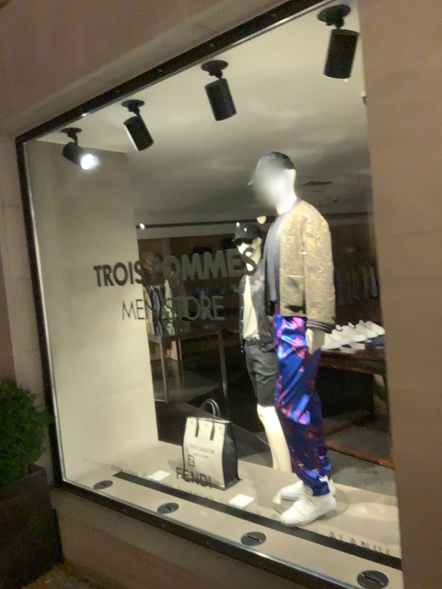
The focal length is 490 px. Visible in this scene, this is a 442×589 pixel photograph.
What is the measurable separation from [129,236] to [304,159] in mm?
1899

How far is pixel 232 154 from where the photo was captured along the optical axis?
4.19 metres

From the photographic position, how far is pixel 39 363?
10.2ft

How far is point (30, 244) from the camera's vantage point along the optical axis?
311 cm

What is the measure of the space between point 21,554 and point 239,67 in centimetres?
281

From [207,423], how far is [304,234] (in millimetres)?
1402

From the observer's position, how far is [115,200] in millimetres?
3785

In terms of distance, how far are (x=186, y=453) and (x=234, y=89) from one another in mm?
2231

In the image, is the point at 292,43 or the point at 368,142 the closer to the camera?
the point at 368,142

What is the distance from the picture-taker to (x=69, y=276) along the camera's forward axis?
3.44 metres

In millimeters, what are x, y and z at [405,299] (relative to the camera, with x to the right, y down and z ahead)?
(540, 32, 1438)

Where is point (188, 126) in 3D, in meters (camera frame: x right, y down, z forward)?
(-0.21, -1.07, 3.26)

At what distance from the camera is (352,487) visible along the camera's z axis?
281cm

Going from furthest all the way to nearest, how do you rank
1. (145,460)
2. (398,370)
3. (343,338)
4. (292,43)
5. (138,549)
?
(343,338) > (145,460) > (138,549) > (292,43) > (398,370)

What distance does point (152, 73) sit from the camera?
7.48ft

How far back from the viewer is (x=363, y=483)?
2.84 m

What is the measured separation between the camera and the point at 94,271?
3607 millimetres

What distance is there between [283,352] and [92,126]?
177 centimetres

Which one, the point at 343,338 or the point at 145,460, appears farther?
the point at 343,338

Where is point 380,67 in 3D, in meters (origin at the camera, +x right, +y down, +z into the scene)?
(0.46, -0.64, 1.43)

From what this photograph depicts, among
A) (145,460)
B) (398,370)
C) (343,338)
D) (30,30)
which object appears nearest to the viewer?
(398,370)

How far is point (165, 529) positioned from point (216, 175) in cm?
333
